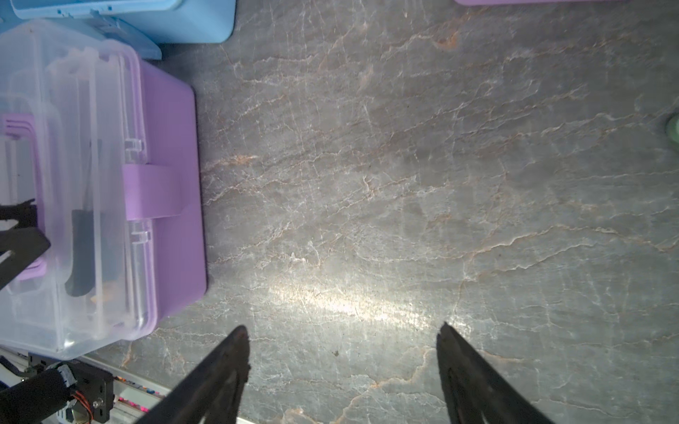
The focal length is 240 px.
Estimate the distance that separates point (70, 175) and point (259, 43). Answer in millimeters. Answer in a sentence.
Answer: It's about 210mm.
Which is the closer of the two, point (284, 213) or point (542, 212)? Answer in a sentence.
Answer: Point (542, 212) is the nearer one.
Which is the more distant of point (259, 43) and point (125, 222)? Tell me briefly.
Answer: Point (259, 43).
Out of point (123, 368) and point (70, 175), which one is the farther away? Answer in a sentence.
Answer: The more distant is point (123, 368).
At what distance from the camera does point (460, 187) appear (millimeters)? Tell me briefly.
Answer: Depth: 215mm.
